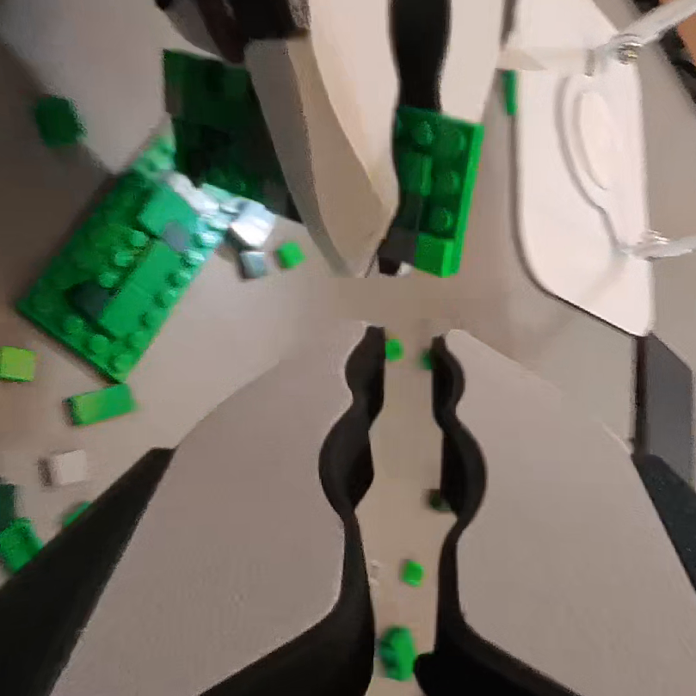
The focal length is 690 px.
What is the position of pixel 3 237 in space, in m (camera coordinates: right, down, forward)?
(-0.084, -0.026, 0.182)

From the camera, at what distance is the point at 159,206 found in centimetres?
20.7

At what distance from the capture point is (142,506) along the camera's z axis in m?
0.086

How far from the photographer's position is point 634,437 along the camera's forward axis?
1.444 ft

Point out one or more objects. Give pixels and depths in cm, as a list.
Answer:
- partly built green baseplate (107, 267): 19.7 cm

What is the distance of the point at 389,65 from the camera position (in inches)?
5.45

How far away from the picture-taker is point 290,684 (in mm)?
66

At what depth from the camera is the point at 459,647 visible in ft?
0.220

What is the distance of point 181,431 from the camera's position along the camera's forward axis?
205mm

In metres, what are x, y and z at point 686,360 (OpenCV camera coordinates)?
(0.263, 0.011, 0.514)

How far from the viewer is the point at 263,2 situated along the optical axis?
0.402ft
